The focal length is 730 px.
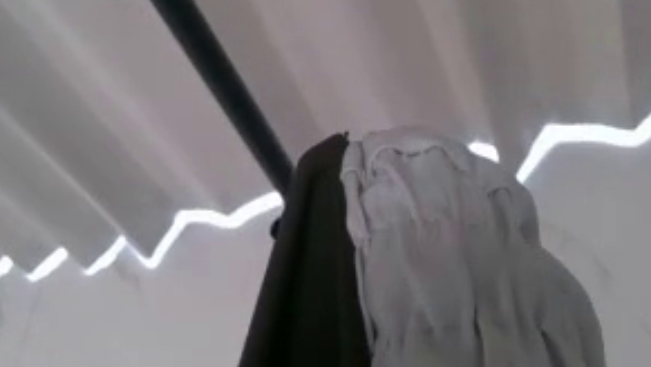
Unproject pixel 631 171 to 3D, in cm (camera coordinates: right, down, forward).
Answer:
(55.5, -2.1, 136.2)

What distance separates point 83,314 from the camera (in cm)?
162.4

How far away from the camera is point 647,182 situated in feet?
4.393

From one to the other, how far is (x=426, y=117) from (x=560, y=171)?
281 mm

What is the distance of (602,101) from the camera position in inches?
53.19

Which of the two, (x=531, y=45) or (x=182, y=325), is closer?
(x=531, y=45)

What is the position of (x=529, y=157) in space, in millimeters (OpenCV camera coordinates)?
(386, -48, 1429)

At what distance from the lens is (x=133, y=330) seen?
5.114ft

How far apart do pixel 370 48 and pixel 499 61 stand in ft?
0.728

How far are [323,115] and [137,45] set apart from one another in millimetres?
376

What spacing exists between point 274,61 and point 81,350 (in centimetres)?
78.2

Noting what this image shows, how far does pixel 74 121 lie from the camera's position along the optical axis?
139.8cm

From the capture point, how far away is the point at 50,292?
1691 mm

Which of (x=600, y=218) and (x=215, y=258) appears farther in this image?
(x=215, y=258)

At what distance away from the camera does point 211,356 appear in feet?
4.778

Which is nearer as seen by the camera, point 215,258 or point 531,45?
point 531,45

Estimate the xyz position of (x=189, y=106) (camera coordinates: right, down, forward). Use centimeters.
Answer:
(-26.0, -14.3, 136.3)

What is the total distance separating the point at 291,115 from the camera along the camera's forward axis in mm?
1393

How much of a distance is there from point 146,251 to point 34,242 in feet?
0.946

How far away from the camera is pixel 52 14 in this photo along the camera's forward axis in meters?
1.201

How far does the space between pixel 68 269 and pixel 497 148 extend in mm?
1023
